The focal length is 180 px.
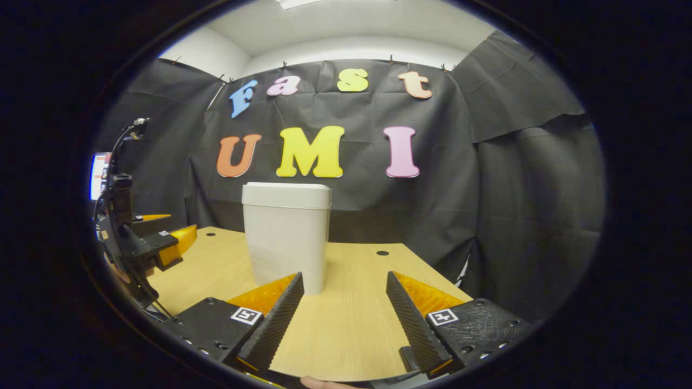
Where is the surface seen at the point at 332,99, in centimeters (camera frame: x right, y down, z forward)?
(-9.2, -65.2, 83.0)

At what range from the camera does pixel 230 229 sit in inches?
32.76

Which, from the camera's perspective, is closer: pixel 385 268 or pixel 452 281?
pixel 385 268

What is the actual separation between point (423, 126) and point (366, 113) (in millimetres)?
317

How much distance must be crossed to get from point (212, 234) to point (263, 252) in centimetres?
64.3

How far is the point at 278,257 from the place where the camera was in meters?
0.34

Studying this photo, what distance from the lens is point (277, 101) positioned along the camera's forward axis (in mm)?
826

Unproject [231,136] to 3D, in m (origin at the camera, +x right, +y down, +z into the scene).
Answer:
(-0.729, -0.453, 0.827)

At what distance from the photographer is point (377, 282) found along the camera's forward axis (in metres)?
0.45

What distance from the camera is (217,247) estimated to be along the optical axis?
0.55 m

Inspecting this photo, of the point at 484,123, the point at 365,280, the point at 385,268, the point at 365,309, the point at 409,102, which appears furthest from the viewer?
the point at 409,102

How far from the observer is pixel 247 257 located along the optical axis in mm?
524

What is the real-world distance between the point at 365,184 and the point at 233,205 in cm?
73.7

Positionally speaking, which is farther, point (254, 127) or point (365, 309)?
point (254, 127)

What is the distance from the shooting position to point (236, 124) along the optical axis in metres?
0.83

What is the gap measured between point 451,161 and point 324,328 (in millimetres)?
938

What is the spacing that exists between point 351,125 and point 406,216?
606mm

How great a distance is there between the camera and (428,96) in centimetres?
75.7

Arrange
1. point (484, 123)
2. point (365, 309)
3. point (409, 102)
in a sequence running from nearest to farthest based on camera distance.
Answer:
point (365, 309) < point (484, 123) < point (409, 102)

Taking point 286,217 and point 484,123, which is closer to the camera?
point 286,217

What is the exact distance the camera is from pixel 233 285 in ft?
1.08

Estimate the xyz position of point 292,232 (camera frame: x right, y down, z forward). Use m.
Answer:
(-0.113, 0.073, 0.334)

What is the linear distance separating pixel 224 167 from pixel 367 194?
2.789 feet
